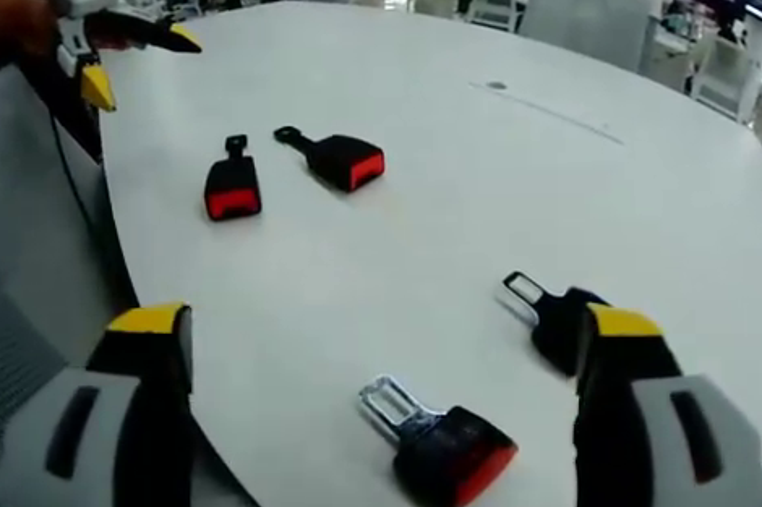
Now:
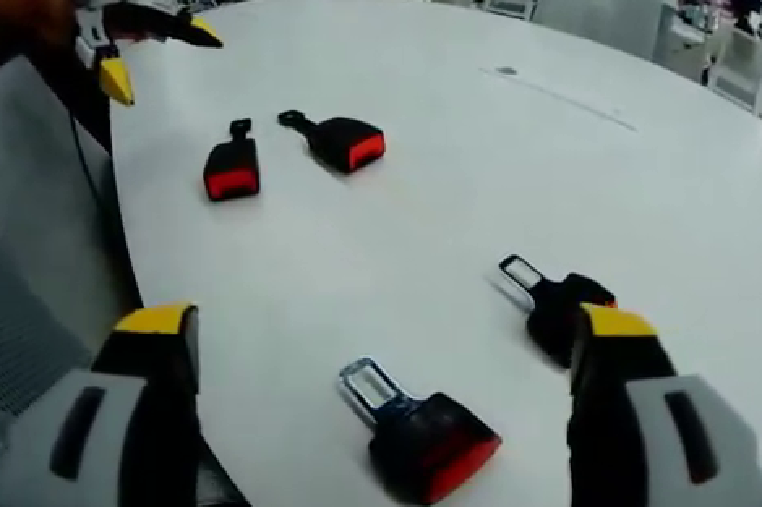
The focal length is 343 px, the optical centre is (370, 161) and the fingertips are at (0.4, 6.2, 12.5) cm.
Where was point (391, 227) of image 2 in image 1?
[395, 246]
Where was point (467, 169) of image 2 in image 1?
[464, 186]
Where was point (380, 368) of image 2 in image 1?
[398, 386]
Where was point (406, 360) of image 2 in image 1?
[419, 376]
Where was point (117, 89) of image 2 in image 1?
[100, 97]
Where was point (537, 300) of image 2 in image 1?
[540, 314]
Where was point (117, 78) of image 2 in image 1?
[99, 86]
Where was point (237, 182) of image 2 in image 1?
[238, 201]
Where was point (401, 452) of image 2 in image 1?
[424, 465]
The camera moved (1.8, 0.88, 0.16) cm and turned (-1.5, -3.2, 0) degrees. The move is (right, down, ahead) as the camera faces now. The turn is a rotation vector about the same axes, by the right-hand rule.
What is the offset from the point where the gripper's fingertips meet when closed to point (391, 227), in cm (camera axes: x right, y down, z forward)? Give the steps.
In image 1: (395, 246)
Lens distortion: small
Corrected for the turn = (395, 246) rotated by (1.5, 3.2, 0) degrees = (414, 237)
Shift in x = 414 − 391 = 23 px
Pixels from centre = 414 − 370 = 44 px
Depth = (focal length × move right − pixels from centre × move ahead) ÷ shift = (343 × 1.8 − 44 × 0.16) ÷ 23 = (617.4 − 7.04) ÷ 23 = 610.36 ÷ 23 = 26.5 cm
Right of the camera = (x − centre x) × depth ÷ focal length = (391 − 370) × 26.5 ÷ 343 = 1.6 cm
Down from the camera = (y − centre y) × depth ÷ focal length = (227 − 161) × 26.5 ÷ 343 = 5.1 cm
Offset = (right, down, depth) − fingertips = (1.6, 5.1, 26.5) − (0.4, 6.2, 12.5) = (1.2, -1.1, 14.0) cm
Between the fingers? no
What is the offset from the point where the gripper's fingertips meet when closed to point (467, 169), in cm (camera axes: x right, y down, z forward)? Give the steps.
In image 1: (464, 186)
Lens distortion: small
Corrected for the turn = (464, 186) rotated by (1.5, 3.2, 0) degrees = (485, 177)
Shift in x = 485 − 467 = 18 px
Pixels from centre = 485 − 370 = 115 px
Depth = (focal length × move right − pixels from centre × move ahead) ÷ shift = (343 × 1.8 − 115 × 0.16) ÷ 18 = (617.4 − 18.4) ÷ 18 = 599 ÷ 18 = 33.3 cm
Right of the camera ≈ 9.7 cm
Down from the camera ≈ 0.8 cm
Offset = (right, down, depth) − fingertips = (9.7, 0.8, 33.3) − (0.4, 6.2, 12.5) = (9.3, -5.4, 20.8) cm
Between the fingers? no
